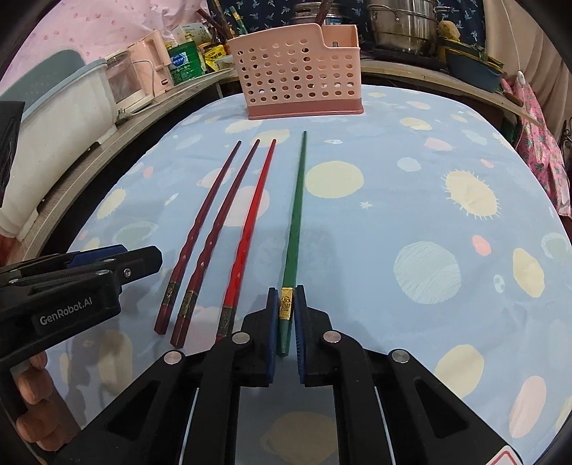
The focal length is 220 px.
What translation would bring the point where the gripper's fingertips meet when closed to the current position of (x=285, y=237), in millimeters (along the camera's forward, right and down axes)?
(28, -3, -39)

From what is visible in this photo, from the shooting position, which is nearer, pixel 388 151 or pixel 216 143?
pixel 388 151

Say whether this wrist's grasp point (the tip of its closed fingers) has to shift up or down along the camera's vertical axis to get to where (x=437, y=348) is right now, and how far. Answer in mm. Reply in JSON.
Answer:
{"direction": "down", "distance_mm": 23}

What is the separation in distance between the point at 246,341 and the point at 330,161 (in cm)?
18.2

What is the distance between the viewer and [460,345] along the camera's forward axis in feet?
0.285

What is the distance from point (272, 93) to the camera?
0.278m

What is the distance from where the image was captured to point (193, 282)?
0.143 meters

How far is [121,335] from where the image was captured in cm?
12.6

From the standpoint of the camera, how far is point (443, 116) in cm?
25.8

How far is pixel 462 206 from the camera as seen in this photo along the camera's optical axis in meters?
0.144

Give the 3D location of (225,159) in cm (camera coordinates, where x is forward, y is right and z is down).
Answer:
(24.4, -7.4, -9.6)

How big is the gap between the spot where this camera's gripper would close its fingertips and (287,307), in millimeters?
10

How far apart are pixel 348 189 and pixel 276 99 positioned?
0.691ft

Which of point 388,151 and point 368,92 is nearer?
point 388,151

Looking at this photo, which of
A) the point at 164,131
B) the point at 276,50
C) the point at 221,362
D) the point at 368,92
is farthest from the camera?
the point at 164,131

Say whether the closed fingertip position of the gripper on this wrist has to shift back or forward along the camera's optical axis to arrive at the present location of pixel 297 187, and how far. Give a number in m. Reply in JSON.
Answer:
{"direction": "forward", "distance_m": 0.056}

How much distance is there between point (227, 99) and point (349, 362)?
1.836 feet

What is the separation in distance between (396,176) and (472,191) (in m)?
0.082

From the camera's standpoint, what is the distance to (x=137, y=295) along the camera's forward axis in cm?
14.7

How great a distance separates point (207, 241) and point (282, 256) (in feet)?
0.204

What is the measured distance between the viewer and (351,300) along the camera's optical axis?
0.120 metres

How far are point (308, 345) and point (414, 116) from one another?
346 millimetres

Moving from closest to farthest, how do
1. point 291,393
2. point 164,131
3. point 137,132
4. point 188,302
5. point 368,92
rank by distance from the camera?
point 291,393
point 188,302
point 137,132
point 368,92
point 164,131

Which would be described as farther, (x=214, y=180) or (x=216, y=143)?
(x=216, y=143)

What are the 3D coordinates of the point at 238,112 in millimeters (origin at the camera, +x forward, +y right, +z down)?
(357, -92, -239)

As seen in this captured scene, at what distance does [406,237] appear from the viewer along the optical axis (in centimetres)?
13.8

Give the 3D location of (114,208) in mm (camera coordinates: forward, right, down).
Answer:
(241, -245, -45)
